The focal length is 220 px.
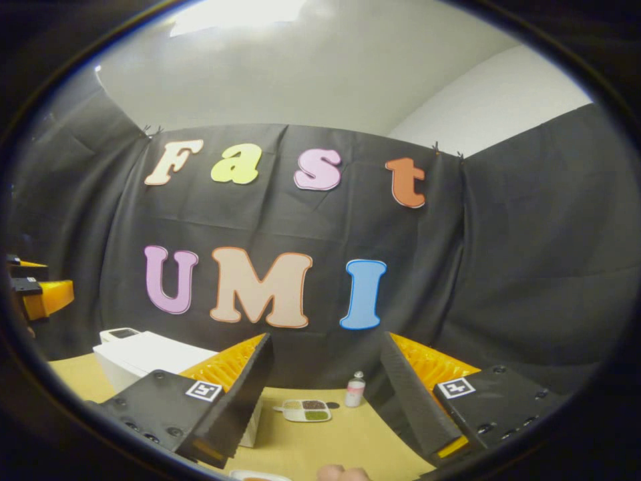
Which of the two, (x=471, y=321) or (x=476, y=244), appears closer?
(x=471, y=321)

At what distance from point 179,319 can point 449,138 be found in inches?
76.05

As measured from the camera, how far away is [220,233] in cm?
77.4

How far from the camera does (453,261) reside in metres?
0.85

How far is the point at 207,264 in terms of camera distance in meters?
0.74

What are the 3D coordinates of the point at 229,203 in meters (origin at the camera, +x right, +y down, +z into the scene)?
(-0.372, -0.172, 0.804)

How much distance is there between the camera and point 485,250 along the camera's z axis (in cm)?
70.4

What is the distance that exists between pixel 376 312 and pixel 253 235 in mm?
607

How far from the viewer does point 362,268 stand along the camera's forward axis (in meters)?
0.83

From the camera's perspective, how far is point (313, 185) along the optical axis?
2.804ft

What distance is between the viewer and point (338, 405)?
1.923ft

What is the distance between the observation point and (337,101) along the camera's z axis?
179.3 cm

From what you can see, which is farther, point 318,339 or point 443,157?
point 443,157

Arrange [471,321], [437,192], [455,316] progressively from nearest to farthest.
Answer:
[471,321]
[455,316]
[437,192]

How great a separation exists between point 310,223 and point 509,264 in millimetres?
814

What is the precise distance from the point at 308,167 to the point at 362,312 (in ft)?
2.37

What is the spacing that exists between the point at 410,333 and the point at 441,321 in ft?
0.54

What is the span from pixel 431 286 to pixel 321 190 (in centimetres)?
66.9

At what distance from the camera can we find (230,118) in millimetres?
1972

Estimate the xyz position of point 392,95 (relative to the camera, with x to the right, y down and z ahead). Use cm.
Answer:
(69.4, -163.4, 154.9)

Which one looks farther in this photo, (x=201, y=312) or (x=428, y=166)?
(x=428, y=166)

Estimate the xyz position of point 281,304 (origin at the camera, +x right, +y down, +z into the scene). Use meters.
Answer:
(-0.147, 0.270, 0.757)

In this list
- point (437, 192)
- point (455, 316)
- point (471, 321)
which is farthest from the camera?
point (437, 192)
